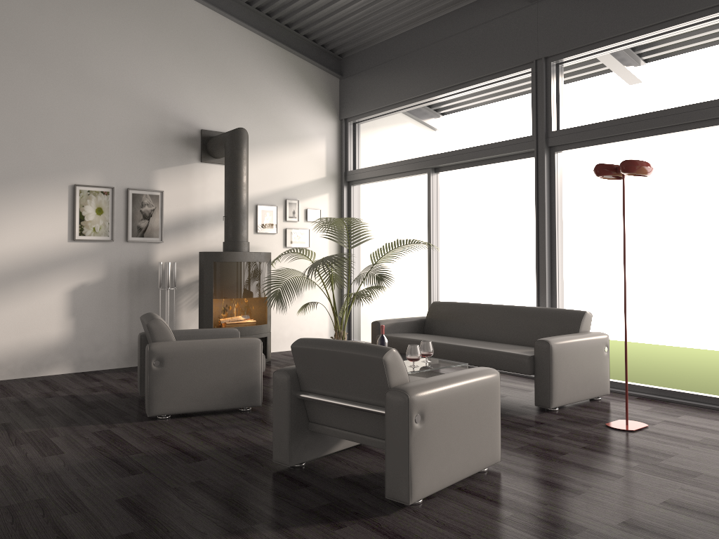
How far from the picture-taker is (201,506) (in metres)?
2.84

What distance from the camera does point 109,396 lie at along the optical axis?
521cm

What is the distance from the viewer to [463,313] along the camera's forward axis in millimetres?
6113

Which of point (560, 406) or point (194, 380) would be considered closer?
point (194, 380)

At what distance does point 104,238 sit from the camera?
21.4ft

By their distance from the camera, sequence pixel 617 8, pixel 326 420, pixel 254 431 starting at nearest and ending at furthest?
pixel 326 420 < pixel 254 431 < pixel 617 8

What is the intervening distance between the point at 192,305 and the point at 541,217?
3.96 m

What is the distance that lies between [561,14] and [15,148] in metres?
5.37

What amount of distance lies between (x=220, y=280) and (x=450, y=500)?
4.26 m

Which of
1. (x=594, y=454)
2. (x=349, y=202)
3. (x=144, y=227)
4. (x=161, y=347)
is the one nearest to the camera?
(x=594, y=454)

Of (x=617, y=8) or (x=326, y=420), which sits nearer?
(x=326, y=420)

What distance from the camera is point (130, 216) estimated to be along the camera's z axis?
22.0 feet

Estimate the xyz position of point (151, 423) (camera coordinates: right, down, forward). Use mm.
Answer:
(-1445, 1237, 4319)

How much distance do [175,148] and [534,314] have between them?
14.1 ft

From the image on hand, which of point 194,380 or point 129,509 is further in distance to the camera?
point 194,380

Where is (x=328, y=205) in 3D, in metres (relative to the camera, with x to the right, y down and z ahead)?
(-0.42, -0.53, 8.36)

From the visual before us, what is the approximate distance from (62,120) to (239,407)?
3.69 m

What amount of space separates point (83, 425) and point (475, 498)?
2.78m

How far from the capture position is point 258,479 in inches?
126

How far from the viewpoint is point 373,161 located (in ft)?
29.1

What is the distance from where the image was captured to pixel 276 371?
337 centimetres

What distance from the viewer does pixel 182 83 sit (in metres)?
7.13

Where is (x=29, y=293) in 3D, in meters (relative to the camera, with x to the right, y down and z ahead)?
(-3.24, 0.47, 6.10)
